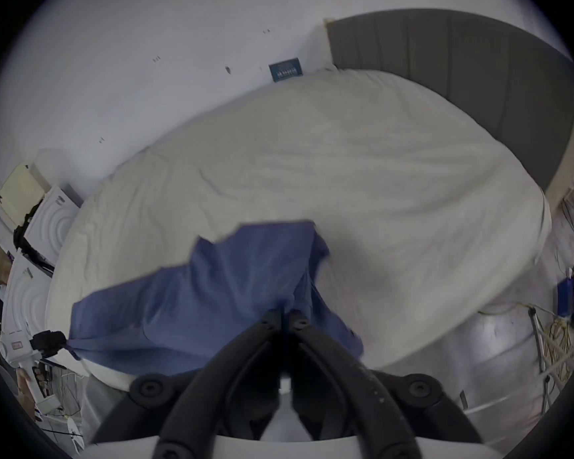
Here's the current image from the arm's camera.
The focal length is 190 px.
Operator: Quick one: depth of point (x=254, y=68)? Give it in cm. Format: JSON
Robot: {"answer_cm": 79.7}
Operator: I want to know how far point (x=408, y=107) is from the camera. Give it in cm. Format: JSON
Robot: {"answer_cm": 31.7}
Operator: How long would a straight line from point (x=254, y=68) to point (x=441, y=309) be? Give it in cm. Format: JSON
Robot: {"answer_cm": 123.8}
